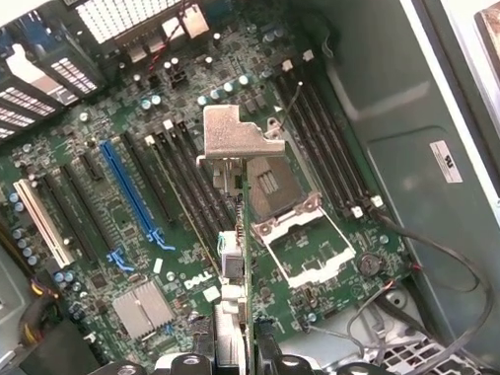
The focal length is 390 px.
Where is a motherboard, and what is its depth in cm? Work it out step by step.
Pixel: (114, 211)
Edge pixels: (57, 285), (345, 118)
Apparent size = √((345 − 57)² + (285 − 118)²) = 333 px
Actual size ≈ 30.5 cm
Distance from the camera = focal length × actual size / apparent size = 390 × 30.5 / 333 = 35.7 cm
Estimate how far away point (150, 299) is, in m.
0.36
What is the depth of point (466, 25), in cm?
36.8
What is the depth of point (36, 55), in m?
0.24
